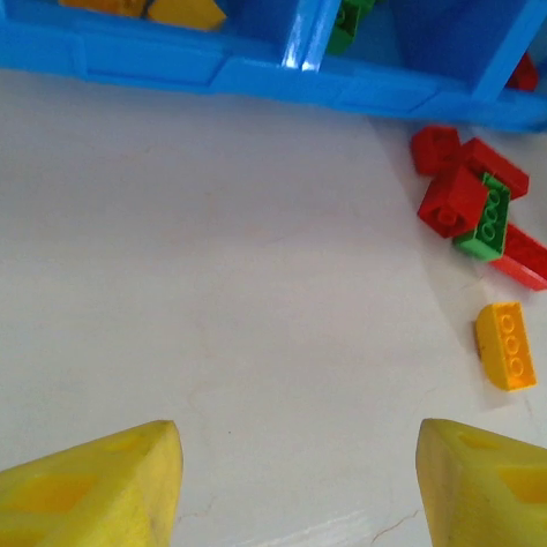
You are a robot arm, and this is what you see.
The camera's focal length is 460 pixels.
### For the green lego at (484, 242) to reach the location of the orange-yellow plastic lego brick at (500, 326), what distances along the camera's left/right, up/down and forward/back are needed? Answer in centimeters.
0 centimetres to the right; 6 centimetres down; 2 centimetres back

### Along the camera's axes, how far is it from the red lego at (527, 262) to the orange-yellow plastic lego brick at (500, 326) in each of left/right, up/down and forward/back? Answer in centimeters.
4 centimetres to the left; 5 centimetres down; 3 centimetres back

